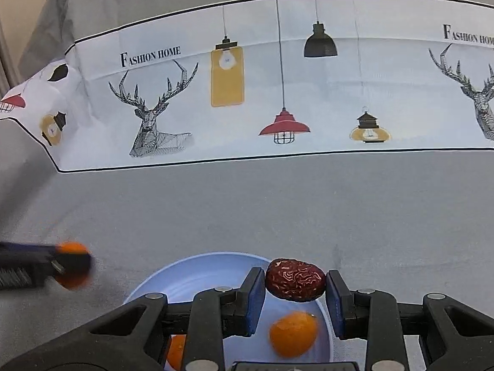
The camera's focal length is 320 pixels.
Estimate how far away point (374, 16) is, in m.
0.480
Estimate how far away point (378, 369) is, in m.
0.058
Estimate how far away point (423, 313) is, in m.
0.089
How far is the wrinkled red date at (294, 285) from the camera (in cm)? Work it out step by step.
Physical size ≈ 1.8 cm
Endpoints: (292, 300), (299, 260)
Size in the image = √((299 − 292)² + (300 − 260)²) = 41 px
Distance from the camera = focal length × physical size ÷ size in the image = 320 × 1.8 ÷ 41 = 14.0 cm
